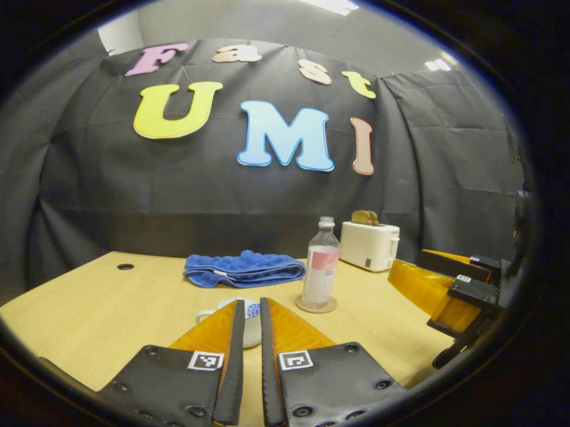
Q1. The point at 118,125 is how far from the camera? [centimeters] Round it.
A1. 44 centimeters from the camera.

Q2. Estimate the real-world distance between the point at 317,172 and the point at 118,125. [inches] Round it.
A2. approx 33 inches

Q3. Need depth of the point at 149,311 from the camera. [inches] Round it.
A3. About 10 inches from the camera.

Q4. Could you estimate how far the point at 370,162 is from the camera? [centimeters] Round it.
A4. Its depth is about 77 centimeters.

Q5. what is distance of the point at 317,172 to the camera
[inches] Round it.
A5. Roughly 29 inches.

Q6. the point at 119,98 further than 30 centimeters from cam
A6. yes

